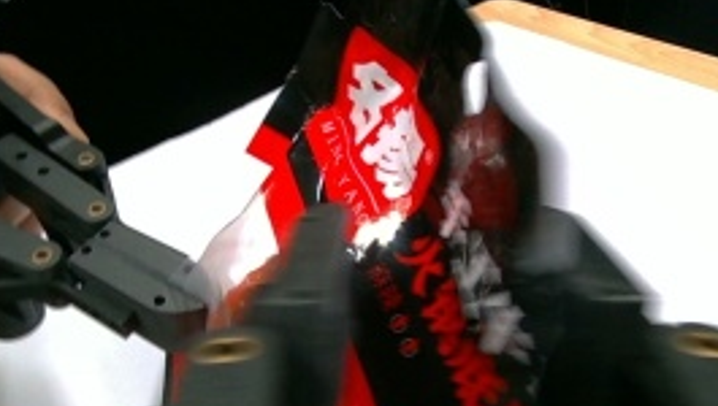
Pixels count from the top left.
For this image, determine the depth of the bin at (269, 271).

Can't see any bin.

Which of the two, the surface at (700, 280) or the surface at (391, 44), is further from the camera?

The surface at (700, 280).

From the camera, how far is the surface at (98, 353)?

Around 350 mm.

So how far away from us is the packet at (407, 209) in this picture?

Around 101 mm.

